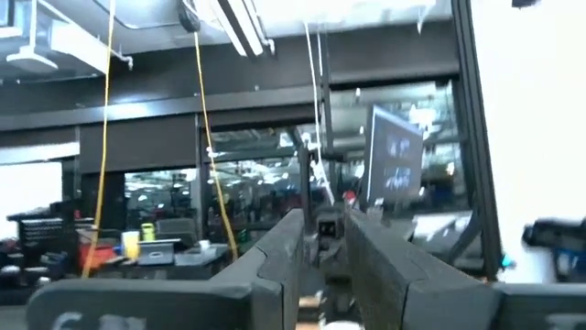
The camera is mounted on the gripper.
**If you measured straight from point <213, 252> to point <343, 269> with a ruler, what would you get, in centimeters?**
179.5 centimeters

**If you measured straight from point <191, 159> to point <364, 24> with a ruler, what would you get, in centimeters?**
265.9 centimeters

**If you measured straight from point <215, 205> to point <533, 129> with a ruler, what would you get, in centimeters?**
316.7 centimeters

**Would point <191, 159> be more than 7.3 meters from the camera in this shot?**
nope

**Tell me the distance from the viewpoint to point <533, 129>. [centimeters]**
170.5 centimeters

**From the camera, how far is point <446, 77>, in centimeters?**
355.7 centimeters

